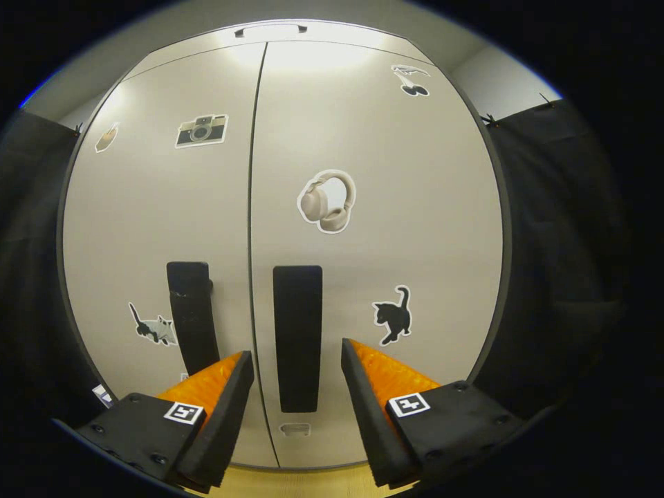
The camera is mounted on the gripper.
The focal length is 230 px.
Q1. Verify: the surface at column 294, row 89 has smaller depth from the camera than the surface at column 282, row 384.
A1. no

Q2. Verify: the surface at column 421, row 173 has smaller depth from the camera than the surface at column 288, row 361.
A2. no

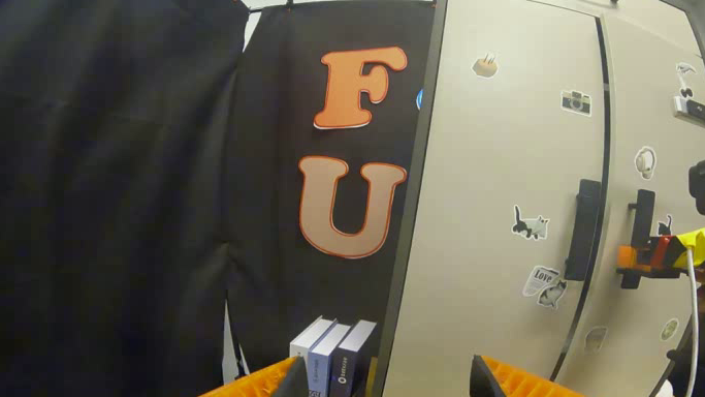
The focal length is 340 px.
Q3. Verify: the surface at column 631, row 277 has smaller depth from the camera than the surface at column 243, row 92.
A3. yes

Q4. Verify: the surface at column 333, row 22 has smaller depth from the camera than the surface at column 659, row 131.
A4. no

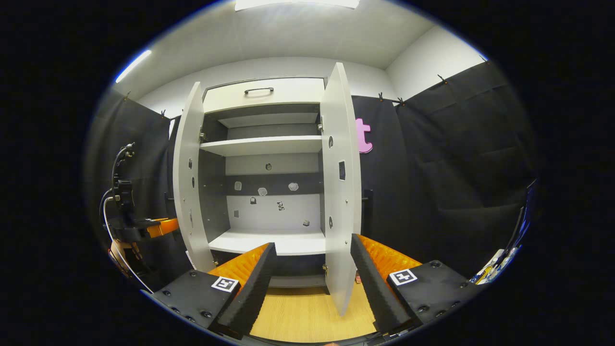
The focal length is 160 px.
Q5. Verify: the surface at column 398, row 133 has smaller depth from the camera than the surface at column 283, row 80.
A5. no

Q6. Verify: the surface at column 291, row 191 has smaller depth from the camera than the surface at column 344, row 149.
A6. no

